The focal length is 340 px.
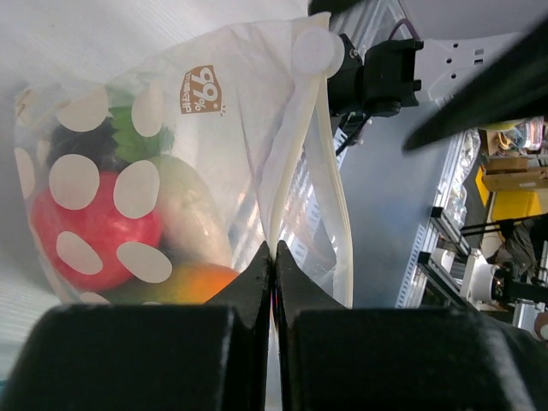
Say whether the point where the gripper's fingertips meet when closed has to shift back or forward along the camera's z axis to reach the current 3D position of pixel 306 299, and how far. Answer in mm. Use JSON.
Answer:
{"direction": "back", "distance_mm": 65}

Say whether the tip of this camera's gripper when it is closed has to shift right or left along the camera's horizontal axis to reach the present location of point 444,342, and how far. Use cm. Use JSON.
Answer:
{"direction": "right", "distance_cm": 1.8}

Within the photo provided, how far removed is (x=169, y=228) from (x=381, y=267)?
60.1cm

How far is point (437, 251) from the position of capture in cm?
86.3

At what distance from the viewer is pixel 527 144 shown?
8.174ft

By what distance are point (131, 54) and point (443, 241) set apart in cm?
85.2

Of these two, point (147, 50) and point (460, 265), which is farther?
point (460, 265)

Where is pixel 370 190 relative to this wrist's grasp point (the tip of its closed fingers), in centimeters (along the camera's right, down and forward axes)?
(17.8, -5.1, 48.3)

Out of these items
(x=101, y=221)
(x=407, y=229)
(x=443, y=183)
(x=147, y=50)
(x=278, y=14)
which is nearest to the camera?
(x=101, y=221)

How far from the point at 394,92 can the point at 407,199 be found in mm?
376

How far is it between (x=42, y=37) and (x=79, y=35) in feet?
0.094

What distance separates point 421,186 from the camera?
78.3cm

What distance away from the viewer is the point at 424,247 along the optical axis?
2.668ft

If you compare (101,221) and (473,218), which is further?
(473,218)

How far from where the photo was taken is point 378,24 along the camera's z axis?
611mm

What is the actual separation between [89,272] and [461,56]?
0.415 meters

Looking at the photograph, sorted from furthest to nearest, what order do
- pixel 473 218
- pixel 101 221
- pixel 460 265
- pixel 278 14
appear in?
1. pixel 473 218
2. pixel 460 265
3. pixel 278 14
4. pixel 101 221

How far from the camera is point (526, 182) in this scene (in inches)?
141.84

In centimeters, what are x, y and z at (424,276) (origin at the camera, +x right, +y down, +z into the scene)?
(36.6, 17.1, 82.6)

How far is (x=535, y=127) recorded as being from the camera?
251.6cm

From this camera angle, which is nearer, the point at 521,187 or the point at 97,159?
the point at 97,159

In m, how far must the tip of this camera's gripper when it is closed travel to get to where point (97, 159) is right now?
0.091

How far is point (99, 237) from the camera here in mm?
147

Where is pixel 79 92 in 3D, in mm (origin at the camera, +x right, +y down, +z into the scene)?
(-177, -104, 296)

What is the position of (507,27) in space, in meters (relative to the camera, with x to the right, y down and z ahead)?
(0.437, -0.342, 0.629)

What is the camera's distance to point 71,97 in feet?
0.959

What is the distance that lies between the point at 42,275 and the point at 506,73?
34.8 centimetres
